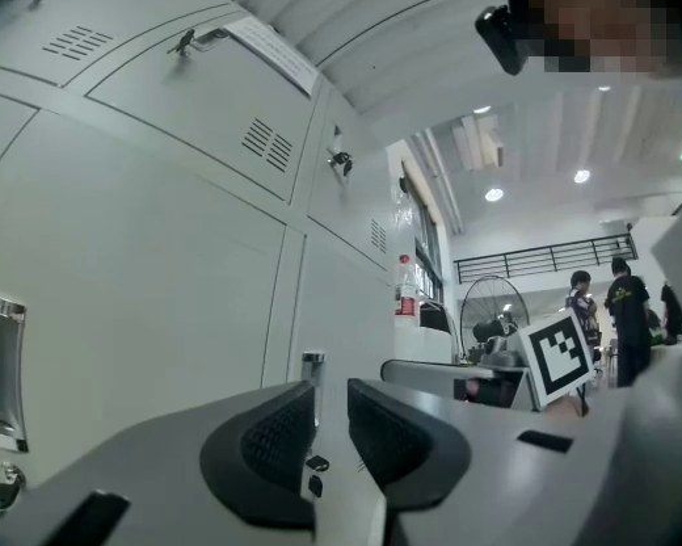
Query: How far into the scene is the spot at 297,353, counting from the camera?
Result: 221 mm
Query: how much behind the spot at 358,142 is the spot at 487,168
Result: 3460 mm
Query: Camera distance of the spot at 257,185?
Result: 201 mm
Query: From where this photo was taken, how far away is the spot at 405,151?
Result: 3531 mm
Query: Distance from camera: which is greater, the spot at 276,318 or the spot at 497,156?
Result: the spot at 497,156
